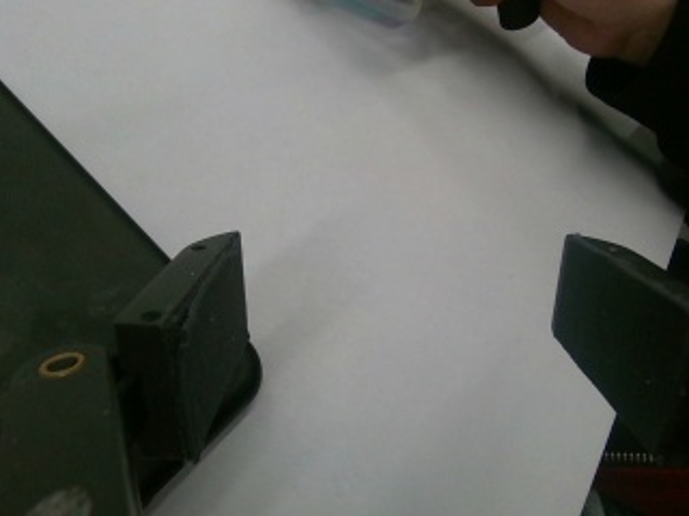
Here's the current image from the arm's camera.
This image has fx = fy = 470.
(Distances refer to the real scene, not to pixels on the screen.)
point column 507, row 46 → point column 554, row 145 length: 3 inches.
camera depth of point column 89, row 188: 6 inches.
point column 554, row 145 or point column 550, row 289 in front: Point column 550, row 289.
camera depth of point column 459, row 334: 7 inches.
nearer the camera, point column 507, row 46 or point column 216, row 486: Point column 216, row 486.
